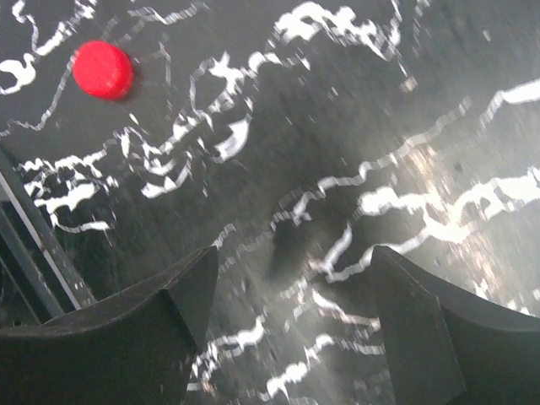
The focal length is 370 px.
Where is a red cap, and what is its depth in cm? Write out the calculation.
Location: (102, 71)
Edge pixels: (75, 61), (131, 80)
Size in the image = sqrt((131 - 75)^2 + (80 - 61)^2) = 59 px
Actual size ≈ 3.4 cm
Depth = focal length * actual size / size in the image = 370 * 3.4 / 59 = 21.3 cm
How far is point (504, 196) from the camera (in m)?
0.188
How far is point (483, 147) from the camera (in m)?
0.189
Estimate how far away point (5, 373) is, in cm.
4.6
